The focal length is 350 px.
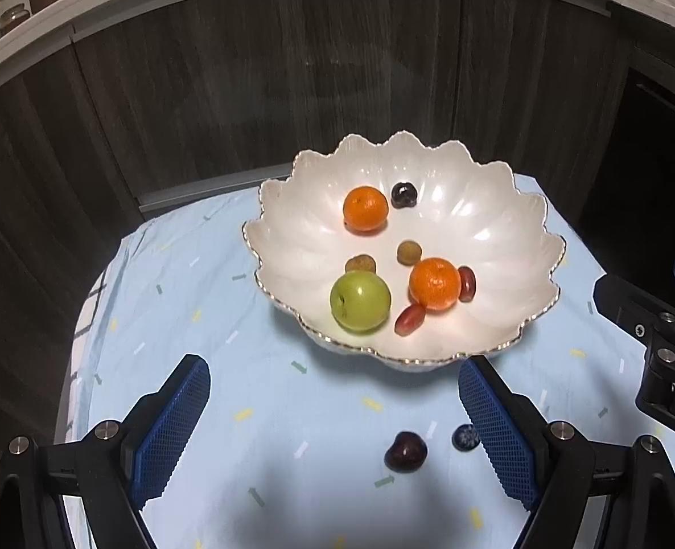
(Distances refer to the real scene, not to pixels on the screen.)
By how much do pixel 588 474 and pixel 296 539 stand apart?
0.205 meters

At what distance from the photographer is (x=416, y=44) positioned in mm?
437

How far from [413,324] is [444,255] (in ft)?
0.325

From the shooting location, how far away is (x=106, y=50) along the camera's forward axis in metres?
0.345

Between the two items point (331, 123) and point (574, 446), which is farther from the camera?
point (331, 123)

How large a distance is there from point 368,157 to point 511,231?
179 mm

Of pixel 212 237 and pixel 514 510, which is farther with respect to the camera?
pixel 212 237

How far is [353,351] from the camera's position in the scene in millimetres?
220

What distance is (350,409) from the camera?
0.824 feet

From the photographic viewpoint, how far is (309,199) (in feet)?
1.193

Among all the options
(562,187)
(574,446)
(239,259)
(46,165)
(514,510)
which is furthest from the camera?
(562,187)

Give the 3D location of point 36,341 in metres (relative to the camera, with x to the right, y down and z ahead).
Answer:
(-0.711, 0.166, 0.589)

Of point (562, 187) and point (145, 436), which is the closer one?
point (145, 436)

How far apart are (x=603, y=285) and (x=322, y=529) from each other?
0.220 metres

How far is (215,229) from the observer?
0.392 meters

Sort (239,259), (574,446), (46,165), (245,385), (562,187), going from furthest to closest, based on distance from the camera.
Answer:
(562,187) → (46,165) → (239,259) → (245,385) → (574,446)

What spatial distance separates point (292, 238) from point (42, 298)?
75.1cm

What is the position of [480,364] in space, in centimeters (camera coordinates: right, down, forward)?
(4.6, 2.9, 10.3)

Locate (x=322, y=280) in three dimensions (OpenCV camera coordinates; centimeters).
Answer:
(-1.4, 0.6, 32.7)

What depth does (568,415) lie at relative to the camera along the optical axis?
221 millimetres

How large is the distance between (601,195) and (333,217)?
2.241 feet

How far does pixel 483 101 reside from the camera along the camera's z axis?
522mm

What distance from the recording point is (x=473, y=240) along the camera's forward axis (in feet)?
1.148
